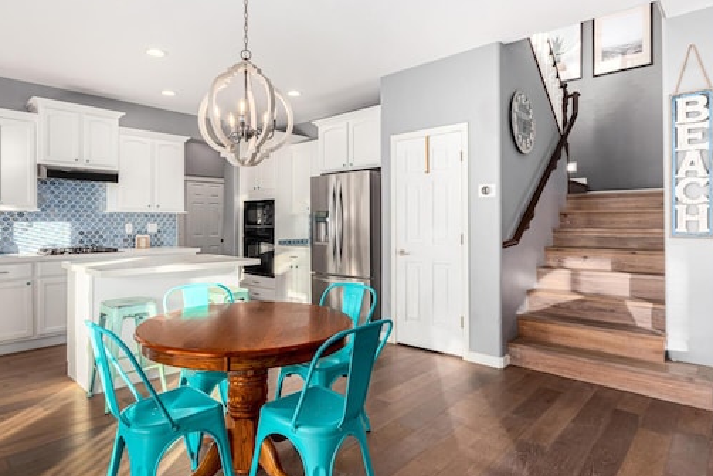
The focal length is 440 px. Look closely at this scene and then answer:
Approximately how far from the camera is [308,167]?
562 centimetres

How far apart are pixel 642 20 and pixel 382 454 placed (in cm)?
715

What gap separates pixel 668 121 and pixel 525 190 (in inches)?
48.1

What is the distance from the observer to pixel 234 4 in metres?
2.95

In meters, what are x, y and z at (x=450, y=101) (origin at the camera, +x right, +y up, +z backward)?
(0.84, 1.24, -4.01)

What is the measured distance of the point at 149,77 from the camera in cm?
437

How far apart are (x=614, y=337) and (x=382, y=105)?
9.57ft

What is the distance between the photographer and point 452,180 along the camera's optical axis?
4013 mm

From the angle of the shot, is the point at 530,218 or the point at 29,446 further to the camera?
the point at 530,218

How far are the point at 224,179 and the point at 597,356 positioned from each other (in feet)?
17.5

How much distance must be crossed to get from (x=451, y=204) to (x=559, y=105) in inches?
91.2

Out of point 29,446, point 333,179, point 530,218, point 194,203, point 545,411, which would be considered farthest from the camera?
point 194,203

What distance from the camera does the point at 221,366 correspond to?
1.69m

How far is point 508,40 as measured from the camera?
366 centimetres

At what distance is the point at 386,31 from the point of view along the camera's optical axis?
3.44 metres

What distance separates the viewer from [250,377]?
2093 mm

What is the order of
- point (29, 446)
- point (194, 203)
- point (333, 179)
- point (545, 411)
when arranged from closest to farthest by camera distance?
1. point (29, 446)
2. point (545, 411)
3. point (333, 179)
4. point (194, 203)

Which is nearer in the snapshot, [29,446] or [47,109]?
[29,446]

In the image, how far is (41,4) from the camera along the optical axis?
2849 millimetres

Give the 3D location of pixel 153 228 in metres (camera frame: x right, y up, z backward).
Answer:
(-2.60, 0.12, -5.51)

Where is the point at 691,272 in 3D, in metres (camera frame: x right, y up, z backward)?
(2.38, -0.24, -3.31)

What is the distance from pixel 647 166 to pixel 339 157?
174 inches

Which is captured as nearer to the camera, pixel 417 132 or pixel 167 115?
pixel 417 132
